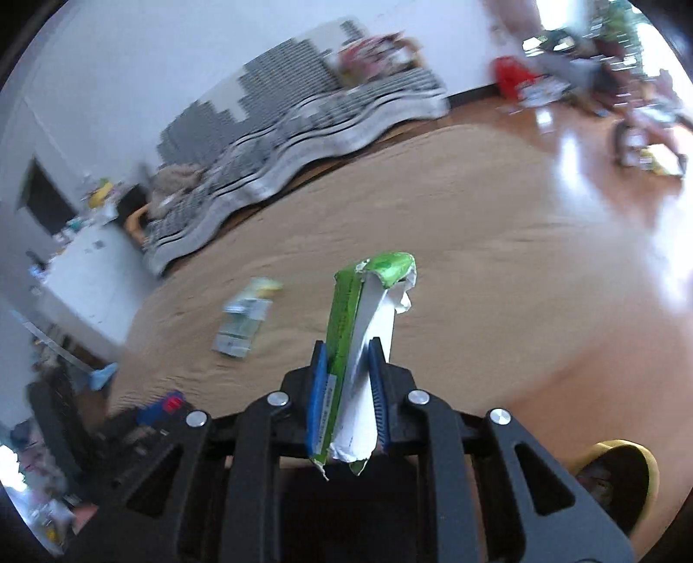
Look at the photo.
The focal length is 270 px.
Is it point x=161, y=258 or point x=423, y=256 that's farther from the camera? Point x=161, y=258
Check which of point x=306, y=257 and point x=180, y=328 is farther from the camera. Point x=180, y=328
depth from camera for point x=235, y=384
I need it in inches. 12.8 in
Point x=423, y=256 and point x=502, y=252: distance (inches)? 3.9 in
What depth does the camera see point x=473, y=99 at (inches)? 59.6 in
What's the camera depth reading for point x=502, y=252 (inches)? 10.6 in
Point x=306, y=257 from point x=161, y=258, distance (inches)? 45.1 in
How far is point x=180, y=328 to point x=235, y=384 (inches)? 10.3 in
